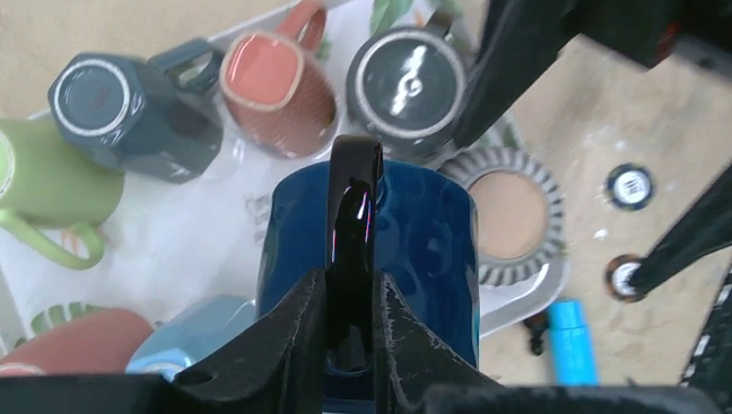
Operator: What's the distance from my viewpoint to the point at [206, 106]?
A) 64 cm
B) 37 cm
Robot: B
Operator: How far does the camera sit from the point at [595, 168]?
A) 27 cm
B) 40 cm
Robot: B
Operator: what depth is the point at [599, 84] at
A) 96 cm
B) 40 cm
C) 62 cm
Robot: B
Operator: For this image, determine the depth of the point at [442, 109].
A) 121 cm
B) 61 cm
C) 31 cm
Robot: C
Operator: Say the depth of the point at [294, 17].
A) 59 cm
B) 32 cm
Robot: B
